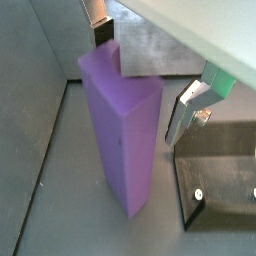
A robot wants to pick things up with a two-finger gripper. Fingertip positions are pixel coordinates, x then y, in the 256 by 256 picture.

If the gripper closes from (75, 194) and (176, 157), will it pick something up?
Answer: No

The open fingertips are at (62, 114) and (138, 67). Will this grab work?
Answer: Yes

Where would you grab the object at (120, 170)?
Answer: [[80, 124], [163, 104]]

